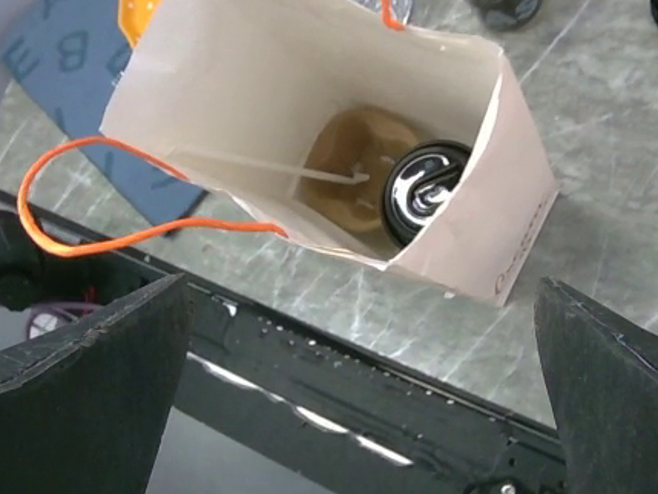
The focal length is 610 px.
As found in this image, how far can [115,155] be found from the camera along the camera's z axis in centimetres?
72.3

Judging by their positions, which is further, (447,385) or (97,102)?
(97,102)

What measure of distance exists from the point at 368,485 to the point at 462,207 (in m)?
0.327

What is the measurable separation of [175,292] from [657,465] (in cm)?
10.5

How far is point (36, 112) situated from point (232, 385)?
1.545ft

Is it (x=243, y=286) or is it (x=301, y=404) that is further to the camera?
(x=243, y=286)

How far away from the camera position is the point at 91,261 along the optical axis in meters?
0.703

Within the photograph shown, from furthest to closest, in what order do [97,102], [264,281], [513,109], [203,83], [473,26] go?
[97,102] > [264,281] > [473,26] > [203,83] > [513,109]

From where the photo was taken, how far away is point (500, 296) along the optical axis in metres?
0.490

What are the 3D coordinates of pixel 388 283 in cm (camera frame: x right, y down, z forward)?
(5.6, 3.3, 55.9)

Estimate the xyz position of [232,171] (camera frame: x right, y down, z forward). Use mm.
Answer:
(-73, -58, 465)

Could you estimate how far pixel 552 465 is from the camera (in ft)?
1.525

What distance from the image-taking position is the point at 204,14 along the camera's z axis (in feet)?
1.225

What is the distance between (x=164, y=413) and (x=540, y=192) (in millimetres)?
363

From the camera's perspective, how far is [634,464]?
0.289ft

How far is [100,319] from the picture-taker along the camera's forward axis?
0.117 meters

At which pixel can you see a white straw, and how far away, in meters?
(281, 167), 0.529 meters

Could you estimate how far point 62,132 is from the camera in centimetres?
78.4
